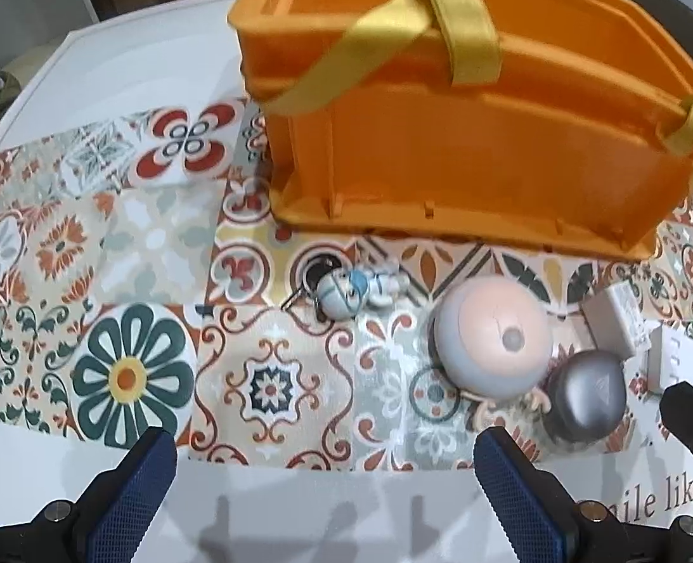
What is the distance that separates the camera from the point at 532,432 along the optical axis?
19.8 cm

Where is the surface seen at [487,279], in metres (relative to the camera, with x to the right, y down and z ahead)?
(0.079, -0.002, 0.209)

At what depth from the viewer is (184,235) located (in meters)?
0.250

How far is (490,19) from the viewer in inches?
4.50

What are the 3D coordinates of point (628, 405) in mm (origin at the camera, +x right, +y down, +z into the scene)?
(193, 77, 204)

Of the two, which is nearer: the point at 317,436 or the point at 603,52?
the point at 317,436

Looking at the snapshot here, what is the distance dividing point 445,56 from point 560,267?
0.180 meters

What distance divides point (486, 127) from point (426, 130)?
0.095 ft

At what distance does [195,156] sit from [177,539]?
27.1cm

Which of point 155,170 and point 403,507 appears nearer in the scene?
point 403,507

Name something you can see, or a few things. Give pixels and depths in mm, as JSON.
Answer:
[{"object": "blue-and-white figurine", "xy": [352, 289], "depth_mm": 206}, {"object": "white table", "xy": [317, 558], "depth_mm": 167}]

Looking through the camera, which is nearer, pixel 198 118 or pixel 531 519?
pixel 531 519

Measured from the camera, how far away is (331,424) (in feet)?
0.655

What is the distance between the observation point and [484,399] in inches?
7.54

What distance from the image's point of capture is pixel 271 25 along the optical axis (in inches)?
4.75

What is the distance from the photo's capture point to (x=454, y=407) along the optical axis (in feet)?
0.669

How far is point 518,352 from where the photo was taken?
0.186 metres

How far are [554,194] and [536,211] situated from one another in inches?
0.84
